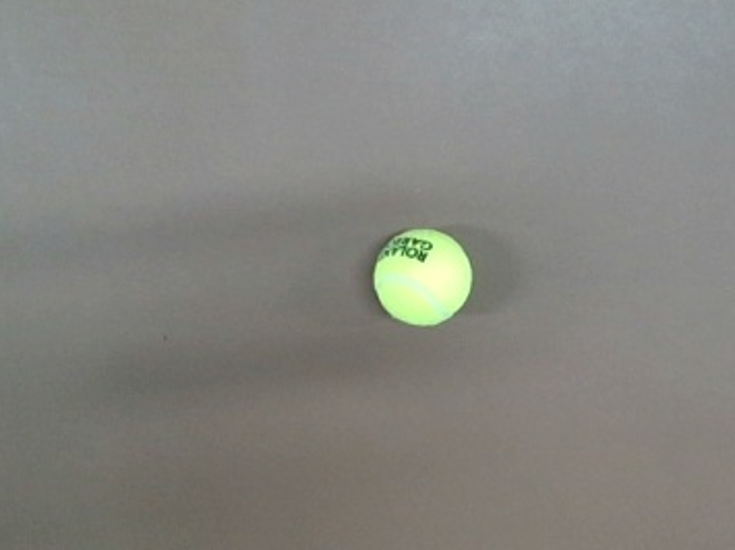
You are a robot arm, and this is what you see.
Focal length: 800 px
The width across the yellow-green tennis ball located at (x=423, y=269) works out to 7 centimetres.
